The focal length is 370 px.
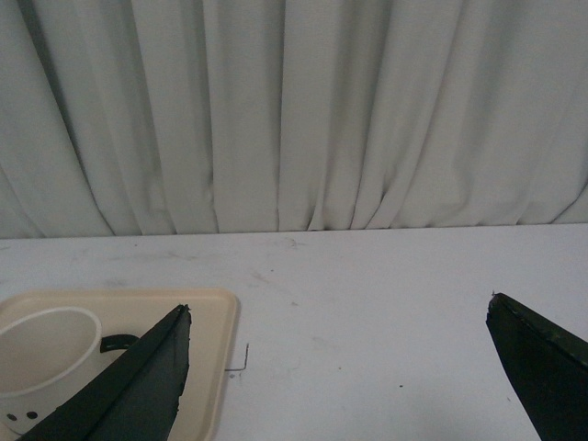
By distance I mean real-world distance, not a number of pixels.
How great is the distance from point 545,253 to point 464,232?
122 millimetres

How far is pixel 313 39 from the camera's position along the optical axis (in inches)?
17.15

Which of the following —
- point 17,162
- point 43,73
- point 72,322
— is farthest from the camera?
point 17,162

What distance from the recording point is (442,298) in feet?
1.615

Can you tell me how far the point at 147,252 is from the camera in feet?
1.934

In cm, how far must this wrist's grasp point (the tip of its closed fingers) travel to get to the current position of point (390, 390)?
32.3

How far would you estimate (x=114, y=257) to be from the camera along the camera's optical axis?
0.576m

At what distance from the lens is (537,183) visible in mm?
589

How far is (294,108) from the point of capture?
484 mm

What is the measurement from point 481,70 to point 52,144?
602 millimetres

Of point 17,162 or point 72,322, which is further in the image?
point 17,162

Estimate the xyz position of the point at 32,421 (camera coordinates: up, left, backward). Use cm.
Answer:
(-15.4, 20.5, -28.4)

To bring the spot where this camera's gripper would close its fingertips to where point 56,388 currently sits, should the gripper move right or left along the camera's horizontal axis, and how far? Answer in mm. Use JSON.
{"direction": "left", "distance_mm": 190}

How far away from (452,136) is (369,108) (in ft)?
0.430

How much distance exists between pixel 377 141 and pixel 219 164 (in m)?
0.229

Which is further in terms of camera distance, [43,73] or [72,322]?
[43,73]

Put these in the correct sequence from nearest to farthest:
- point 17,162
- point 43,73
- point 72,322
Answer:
point 72,322 → point 43,73 → point 17,162

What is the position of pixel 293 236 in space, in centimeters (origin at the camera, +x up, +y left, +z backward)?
(-2.0, 0.1, -62.6)

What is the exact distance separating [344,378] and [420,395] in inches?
3.03

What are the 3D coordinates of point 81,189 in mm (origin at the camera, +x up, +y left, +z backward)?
(55, 330, -563)

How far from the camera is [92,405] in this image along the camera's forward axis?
0.065 metres

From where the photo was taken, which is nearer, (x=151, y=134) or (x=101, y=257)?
(x=151, y=134)

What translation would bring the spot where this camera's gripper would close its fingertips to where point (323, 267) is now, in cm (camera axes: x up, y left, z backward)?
(-4.2, -3.6, -45.0)

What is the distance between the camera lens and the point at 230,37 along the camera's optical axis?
17.12 inches

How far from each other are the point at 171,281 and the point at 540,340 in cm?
50.5

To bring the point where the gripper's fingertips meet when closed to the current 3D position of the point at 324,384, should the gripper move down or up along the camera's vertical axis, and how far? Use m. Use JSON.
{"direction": "down", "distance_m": 0.144}

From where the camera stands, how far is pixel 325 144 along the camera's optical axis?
1.699 feet
